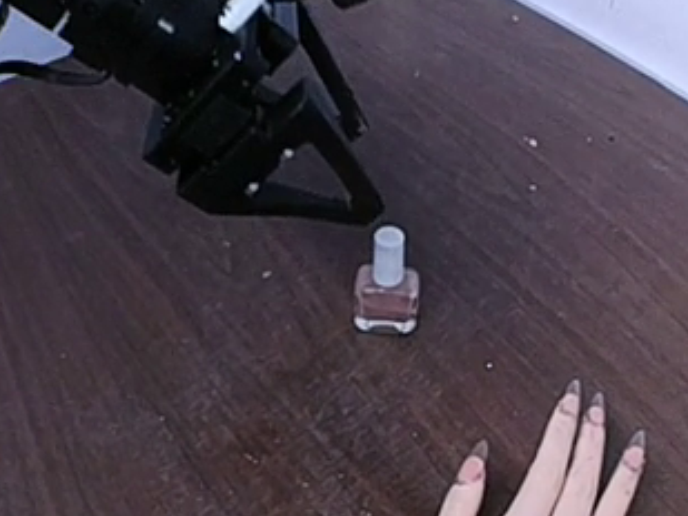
Determine the physical width of the small polish bottle at <388, 290>.
Around 1.4 in
Say the depth of the small polish bottle at <388, 290>.
Around 16.2 in
